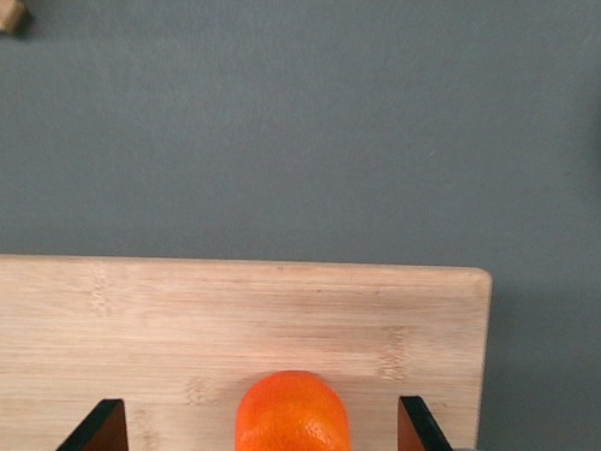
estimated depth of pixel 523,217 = 29.3 cm
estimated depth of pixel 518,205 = 29.3 cm
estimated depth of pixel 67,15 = 28.0 cm
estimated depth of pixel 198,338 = 28.7 cm
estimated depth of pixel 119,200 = 29.0 cm
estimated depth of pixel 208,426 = 29.3 cm
